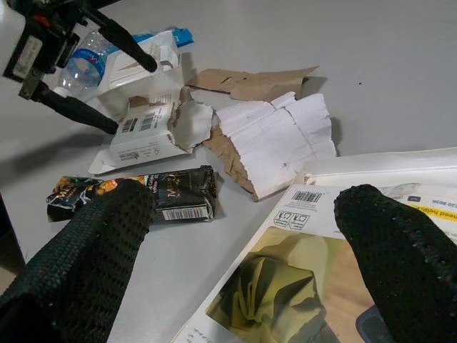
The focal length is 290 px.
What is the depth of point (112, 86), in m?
0.34
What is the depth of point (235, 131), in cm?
24.0
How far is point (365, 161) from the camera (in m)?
0.18
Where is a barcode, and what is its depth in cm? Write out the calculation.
Location: (310, 196)
Opposite edges: (293, 195), (320, 197)
Apparent size = sqrt((320 - 293)^2 + (197 - 195)^2) = 27 px
Actual size: about 1.6 cm
Distance = focal length * actual size / apparent size = 290 * 1.6 / 27 = 17.2 cm
